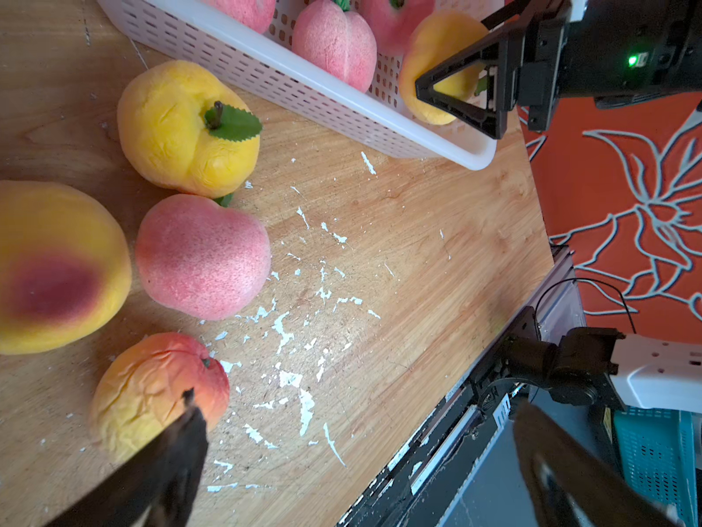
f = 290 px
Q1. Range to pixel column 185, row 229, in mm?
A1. 166 mm.

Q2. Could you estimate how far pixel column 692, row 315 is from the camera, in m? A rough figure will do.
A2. 0.53 m.

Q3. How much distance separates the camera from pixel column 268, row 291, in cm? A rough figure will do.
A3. 26 cm.

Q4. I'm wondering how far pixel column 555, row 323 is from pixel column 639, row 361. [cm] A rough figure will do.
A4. 24 cm.

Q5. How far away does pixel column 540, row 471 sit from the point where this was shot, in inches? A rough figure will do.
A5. 3 in.

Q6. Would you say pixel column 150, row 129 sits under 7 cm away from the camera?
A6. No.

